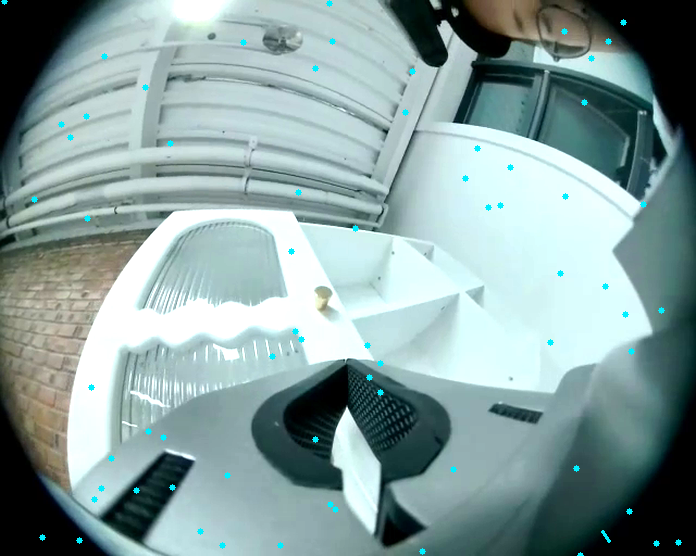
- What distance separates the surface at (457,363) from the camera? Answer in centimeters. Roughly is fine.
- 42 centimetres from the camera.
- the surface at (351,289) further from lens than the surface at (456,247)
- no
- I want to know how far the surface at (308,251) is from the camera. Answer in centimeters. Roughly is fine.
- I'd estimate 28 centimetres.
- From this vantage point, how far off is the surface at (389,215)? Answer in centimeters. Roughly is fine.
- Roughly 143 centimetres.
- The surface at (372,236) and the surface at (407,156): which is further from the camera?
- That would be the surface at (407,156).
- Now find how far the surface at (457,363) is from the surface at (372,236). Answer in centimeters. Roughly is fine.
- Roughly 51 centimetres.
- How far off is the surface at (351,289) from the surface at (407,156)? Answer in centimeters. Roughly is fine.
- They're about 133 centimetres apart.
